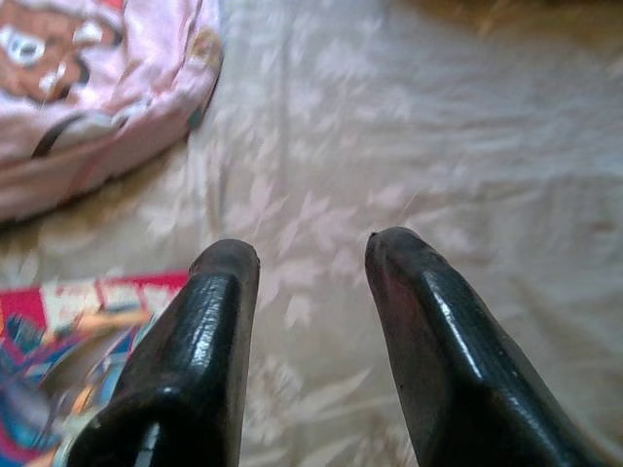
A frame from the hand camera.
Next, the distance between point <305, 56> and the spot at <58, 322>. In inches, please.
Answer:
Roughly 17.0 inches.
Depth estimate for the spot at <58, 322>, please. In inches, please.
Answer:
Roughly 12.3 inches.
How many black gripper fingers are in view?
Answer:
Two
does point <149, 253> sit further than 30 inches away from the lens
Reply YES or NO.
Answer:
NO.
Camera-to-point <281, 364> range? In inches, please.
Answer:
Roughly 12.2 inches.
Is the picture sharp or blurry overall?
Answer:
It looks rather soft and blurry, especially toward the top.
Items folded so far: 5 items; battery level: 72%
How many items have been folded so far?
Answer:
5 items
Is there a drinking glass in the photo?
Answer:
No, there is no drinking glass in view.
